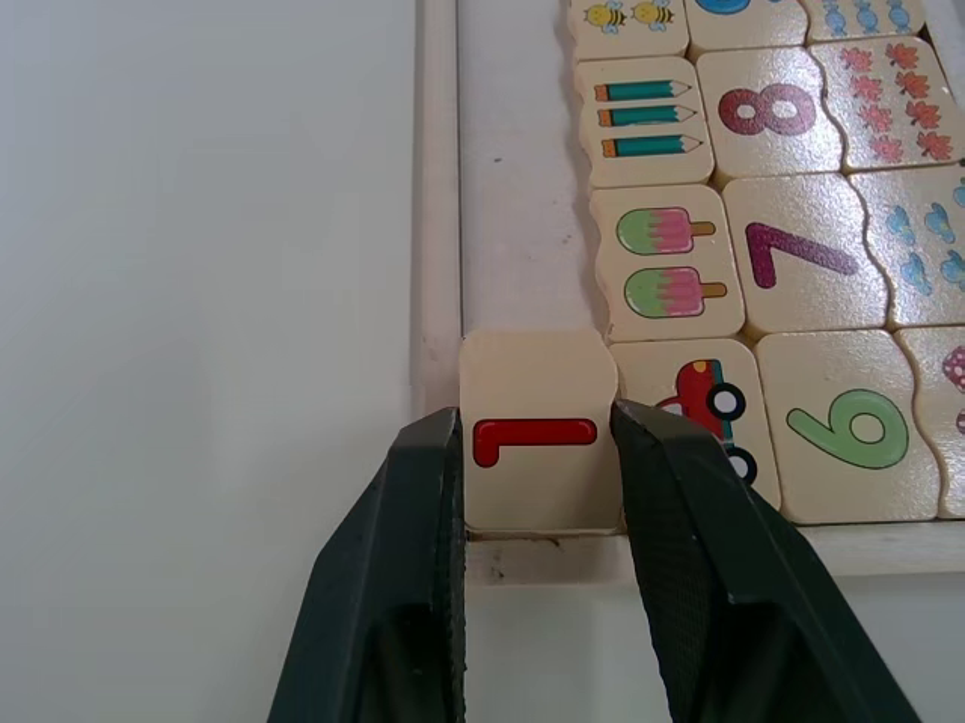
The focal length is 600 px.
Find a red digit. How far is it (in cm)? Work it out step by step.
Position in the image: (490, 433)
Opposite edges: (472, 446), (588, 420)
Size in pixels = √((588 - 472)² + (446 - 420)²) = 119 px
Actual size ≈ 2.1 cm
Depth = focal length · actual size / size in pixels = 600 · 2.1 / 119 = 10.6 cm
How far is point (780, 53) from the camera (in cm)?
13.4
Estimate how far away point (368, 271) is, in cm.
12.5
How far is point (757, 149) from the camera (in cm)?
12.6
